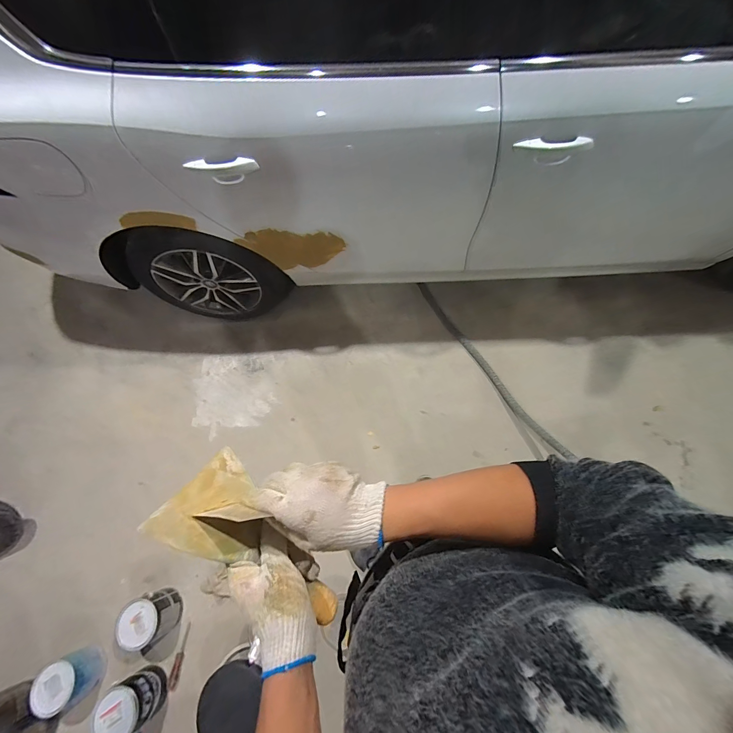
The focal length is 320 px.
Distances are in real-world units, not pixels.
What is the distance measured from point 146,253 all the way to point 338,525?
143.5cm

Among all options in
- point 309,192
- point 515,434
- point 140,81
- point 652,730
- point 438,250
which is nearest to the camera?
point 652,730

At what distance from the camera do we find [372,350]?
1.667m

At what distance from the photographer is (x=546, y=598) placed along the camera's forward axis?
10.58 inches

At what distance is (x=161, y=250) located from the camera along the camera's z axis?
1288 mm

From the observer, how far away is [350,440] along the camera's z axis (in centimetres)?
145.3

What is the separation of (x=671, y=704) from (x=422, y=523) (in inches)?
8.41

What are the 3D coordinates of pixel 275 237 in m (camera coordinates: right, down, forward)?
(-0.337, -0.479, 1.188)

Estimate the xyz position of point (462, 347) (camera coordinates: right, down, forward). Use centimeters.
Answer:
(48.1, -9.5, 160.7)

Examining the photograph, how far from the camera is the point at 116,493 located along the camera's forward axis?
1412 millimetres

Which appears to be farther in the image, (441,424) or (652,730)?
(441,424)

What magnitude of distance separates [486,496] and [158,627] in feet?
4.675

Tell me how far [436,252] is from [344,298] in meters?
0.587

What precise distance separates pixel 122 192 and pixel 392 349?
1.225 meters

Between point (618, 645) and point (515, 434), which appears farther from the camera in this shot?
point (515, 434)

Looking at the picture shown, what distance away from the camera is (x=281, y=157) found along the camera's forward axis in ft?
3.345

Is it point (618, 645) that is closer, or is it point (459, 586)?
point (618, 645)

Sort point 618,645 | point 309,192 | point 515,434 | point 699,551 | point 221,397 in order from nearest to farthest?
1. point 618,645
2. point 699,551
3. point 309,192
4. point 515,434
5. point 221,397

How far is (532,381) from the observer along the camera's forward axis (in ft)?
6.075

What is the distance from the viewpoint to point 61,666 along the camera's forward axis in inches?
42.05

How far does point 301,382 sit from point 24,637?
1430 mm

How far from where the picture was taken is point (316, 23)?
153.2cm

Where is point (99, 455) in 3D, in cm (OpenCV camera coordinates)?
(-123.5, 41.2, 147.9)
